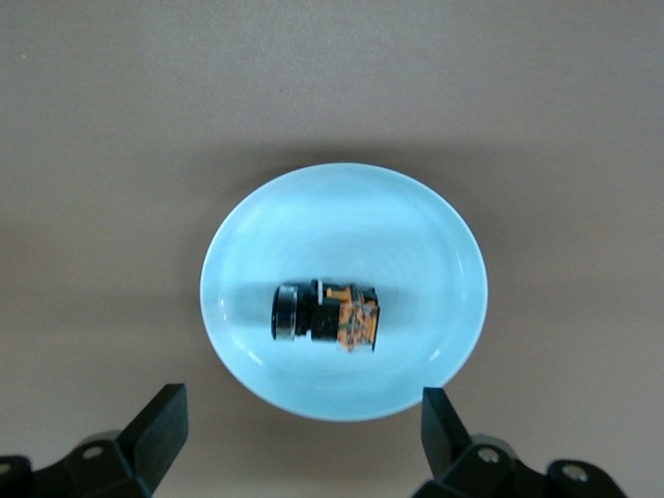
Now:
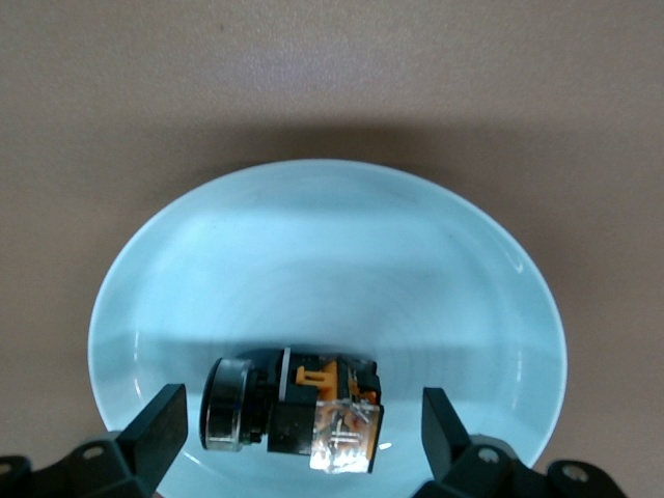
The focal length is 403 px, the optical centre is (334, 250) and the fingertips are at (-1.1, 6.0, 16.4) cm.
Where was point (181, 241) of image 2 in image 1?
[255, 214]
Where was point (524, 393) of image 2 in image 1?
[466, 305]
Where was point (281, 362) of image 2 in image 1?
[317, 284]
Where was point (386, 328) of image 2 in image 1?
[380, 265]
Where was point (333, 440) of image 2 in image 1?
[350, 330]
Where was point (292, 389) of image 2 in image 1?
[325, 299]
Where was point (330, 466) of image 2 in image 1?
[349, 348]
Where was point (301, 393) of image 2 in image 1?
[331, 301]
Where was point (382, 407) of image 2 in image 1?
[378, 307]
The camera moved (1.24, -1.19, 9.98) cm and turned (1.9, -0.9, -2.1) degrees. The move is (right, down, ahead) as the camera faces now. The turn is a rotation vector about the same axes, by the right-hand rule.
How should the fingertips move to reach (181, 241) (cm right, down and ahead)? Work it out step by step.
Match in image 1: (255, 214)
Lens distortion: small
Without the rotation = (255, 214) rotated by (-1.9, 0.9, 2.1) degrees = (263, 225)
Parallax in x = 263 - 181 = 82 px
Pixels from centre = 263 - 334 = -71 px
Depth = (focal length × move right - pixels from centre × move ahead) / parallax = (403 × 1.24 - (-71) × 9.98) / 82 = (499.72 - (-708.58)) / 82 = 1208.3 / 82 = 14.7 cm
Right of the camera = (x - centre x) × depth / focal length = (181 - 334) × 14.7 / 403 = -5.6 cm
Down from the camera = (y - centre y) × depth / focal length = (241 - 250) × 14.7 / 403 = -0.3 cm
Offset = (right, down, depth) - fingertips = (-5.6, -0.3, 14.7) - (-1.1, 6.0, 16.4) = (-4.5, -6.3, -1.7) cm
If I closed now, would that point be between the fingertips? no
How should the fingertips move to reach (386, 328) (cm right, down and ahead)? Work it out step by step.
Match in image 1: (380, 265)
Lens distortion: small
Without the rotation = (380, 265) rotated by (-1.9, 0.9, 2.1) degrees = (386, 280)
Parallax in y = 280 - 328 = -48 px
Pixels from centre = 280 - 250 = 30 px
Depth = (focal length × move down - pixels from centre × move ahead) / parallax = (403 × (-1.19) - 30 × 9.98) / (-48) = (-479.57 - 299.4) / (-48) = -778.97 / (-48) = 16.2 cm
Right of the camera = (x - centre x) × depth / focal length = (386 - 334) × 16.2 / 403 = 2.1 cm
Down from the camera = (y - centre y) × depth / focal length = (328 - 250) × 16.2 / 403 = 3.1 cm
Offset = (right, down, depth) - fingertips = (2.1, 3.1, 16.2) - (-1.1, 6.0, 16.4) = (3.2, -2.9, -0.2) cm
If I closed now, would that point be between the fingertips? no
